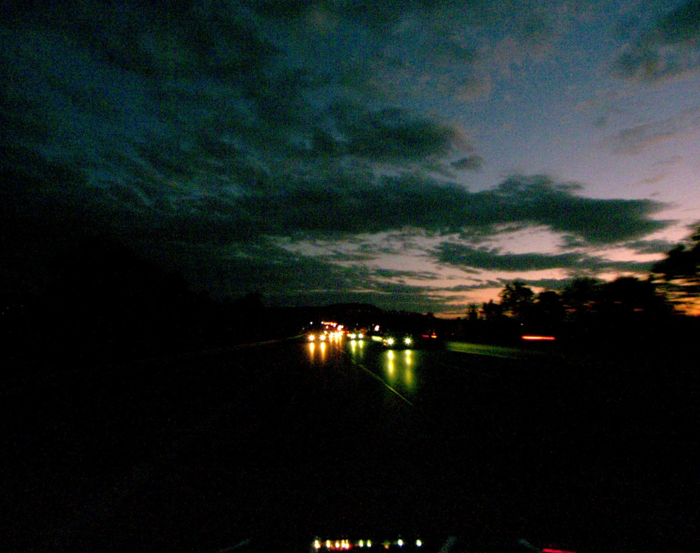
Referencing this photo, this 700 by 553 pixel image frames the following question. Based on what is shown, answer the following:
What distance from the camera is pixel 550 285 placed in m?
58.9

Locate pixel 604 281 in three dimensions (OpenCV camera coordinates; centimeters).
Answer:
(3085, 94, 4863)

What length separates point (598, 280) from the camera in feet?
163

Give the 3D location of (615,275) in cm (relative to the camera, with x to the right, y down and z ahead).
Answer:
(2990, 32, 4539)

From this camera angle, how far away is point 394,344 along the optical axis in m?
37.2

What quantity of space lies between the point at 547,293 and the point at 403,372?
169 feet

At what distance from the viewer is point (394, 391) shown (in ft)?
34.2

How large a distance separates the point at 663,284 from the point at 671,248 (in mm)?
4251

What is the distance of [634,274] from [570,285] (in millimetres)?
7878

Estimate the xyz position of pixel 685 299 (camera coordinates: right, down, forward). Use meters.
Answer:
(30.45, 2.33, 36.93)

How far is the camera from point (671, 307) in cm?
3747

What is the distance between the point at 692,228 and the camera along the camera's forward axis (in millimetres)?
35501

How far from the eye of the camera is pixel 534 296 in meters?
65.2

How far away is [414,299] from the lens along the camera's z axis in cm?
4223

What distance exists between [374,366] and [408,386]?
6949 millimetres

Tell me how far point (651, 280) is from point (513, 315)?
92.4ft

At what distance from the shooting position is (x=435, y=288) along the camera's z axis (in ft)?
136

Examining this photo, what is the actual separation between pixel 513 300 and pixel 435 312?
3388 centimetres
